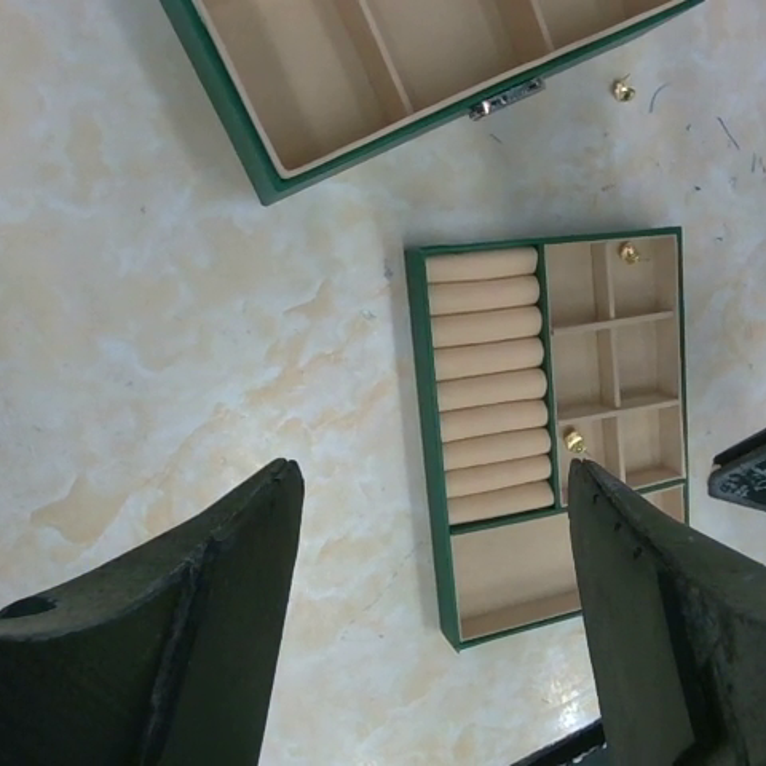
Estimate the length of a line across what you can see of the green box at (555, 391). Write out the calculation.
Real size ≈ 21.5 cm
Edges: (543, 239), (573, 614)
Size in pixels = √((573 - 543)² + (614 - 239)²) = 376 px
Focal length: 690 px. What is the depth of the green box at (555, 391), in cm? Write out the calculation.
Distance from the camera = focal length · real size / size in pixels = 690 · 21.5 / 376 = 39.5 cm
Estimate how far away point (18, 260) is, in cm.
30.1
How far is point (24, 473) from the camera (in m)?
0.31
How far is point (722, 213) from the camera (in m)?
0.42
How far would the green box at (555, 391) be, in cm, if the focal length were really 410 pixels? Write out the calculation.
Distance from the camera = focal length · real size / size in pixels = 410 · 21.5 / 376 = 23.4 cm
